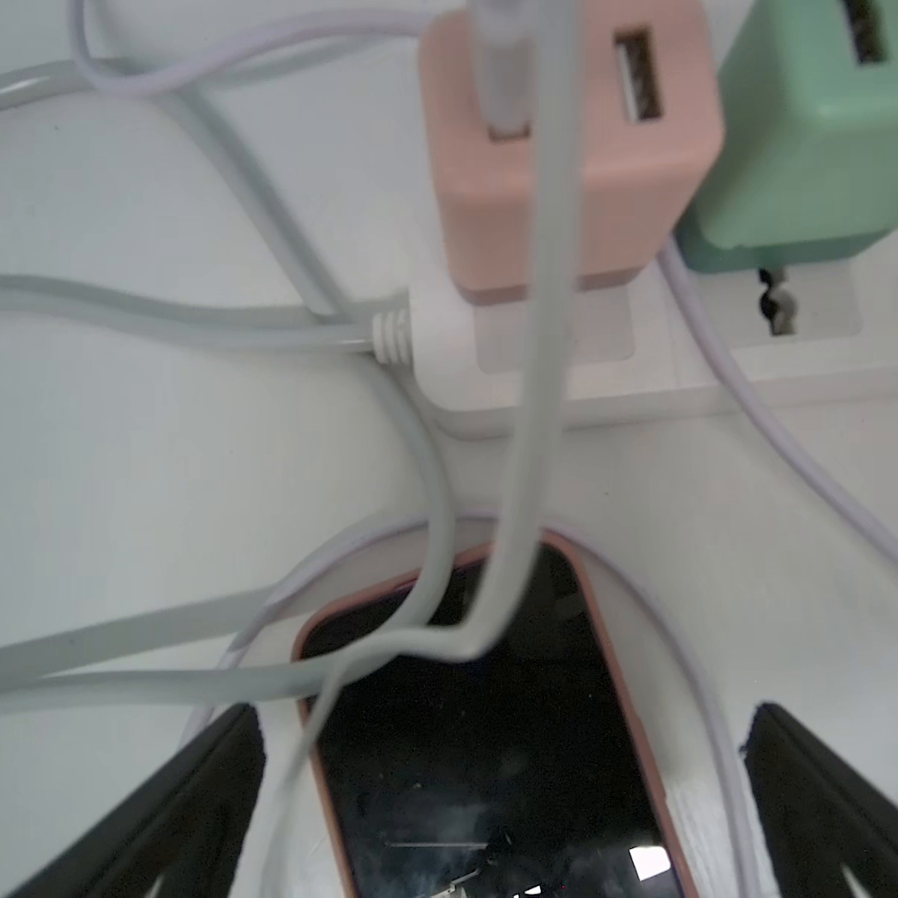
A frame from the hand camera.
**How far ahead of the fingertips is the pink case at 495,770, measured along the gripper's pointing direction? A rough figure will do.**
Roughly 1 cm ahead of the tips.

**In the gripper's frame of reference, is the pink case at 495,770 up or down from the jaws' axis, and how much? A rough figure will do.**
You'd move 3 cm down.

